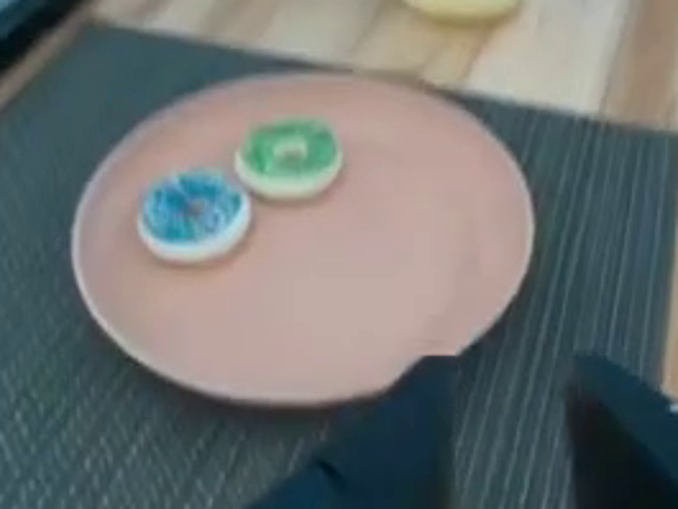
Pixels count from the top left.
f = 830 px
Input: How far should the jaws open to grab the small blue sprinkled donut located at <193, 208>?
Output: 0.048 metres.
Input: What's the distance from my viewpoint to the small blue sprinkled donut located at <193, 208>?
Output: 0.366 metres.
